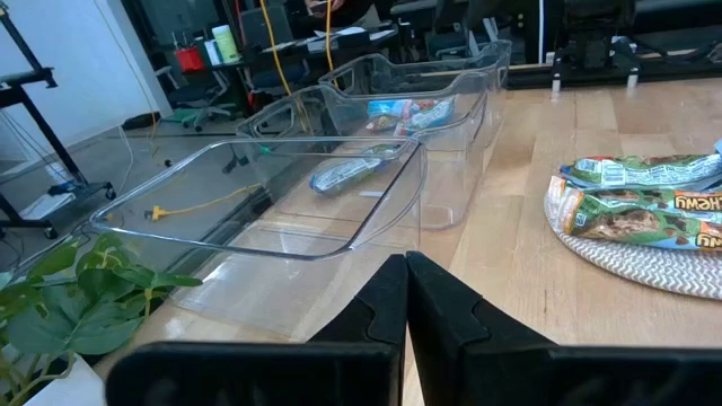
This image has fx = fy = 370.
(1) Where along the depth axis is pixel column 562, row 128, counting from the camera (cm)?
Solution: roughly 50 cm
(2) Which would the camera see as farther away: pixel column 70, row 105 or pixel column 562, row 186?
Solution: pixel column 70, row 105
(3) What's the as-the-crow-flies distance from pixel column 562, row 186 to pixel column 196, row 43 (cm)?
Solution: roughly 282 cm
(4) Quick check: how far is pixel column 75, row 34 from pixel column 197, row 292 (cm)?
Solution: roughly 482 cm
